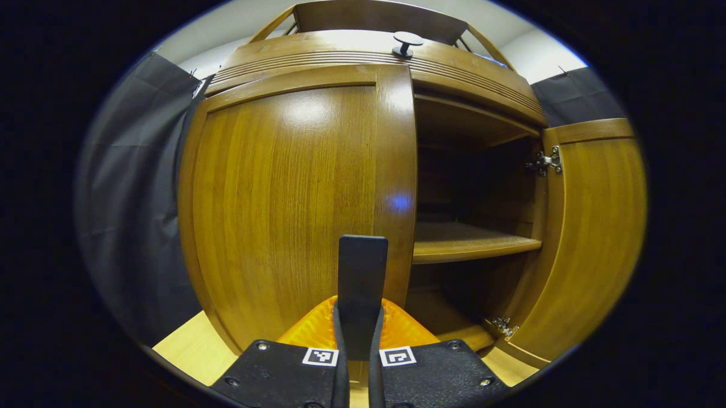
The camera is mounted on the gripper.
Where along the depth axis is the point at column 401, row 139, counting from the camera? A rough figure will do. Say it as you would aloud.
sixteen centimetres
Give me the range from the camera to the point at column 332, row 198. A rough figure will do. Say it as you would aloud.
seventeen centimetres
how far the point at column 402, row 206 from the point at column 456, row 103
A rough figure will do. Say it as you would aloud.
eighteen centimetres
Which sits further from the lens, the point at column 402, row 206 or the point at column 523, row 217?
the point at column 523, row 217
I want to know how far the point at column 397, row 163 is from the camera. A rough figure will do. Say it as you would aloud.
sixteen centimetres
Give me the range from the camera to the point at column 456, row 103. A rough figure will do. Say it as you would aloud.
twenty centimetres
Give me the depth of the point at column 501, row 142. A rough figure will do. Say it as you would aloud.
thirty-one centimetres
Find the real distance, not the image one, between the point at column 397, row 163 and the point at column 501, row 142. A rough figure will do. Say it as you would aloud.
thirty-two centimetres
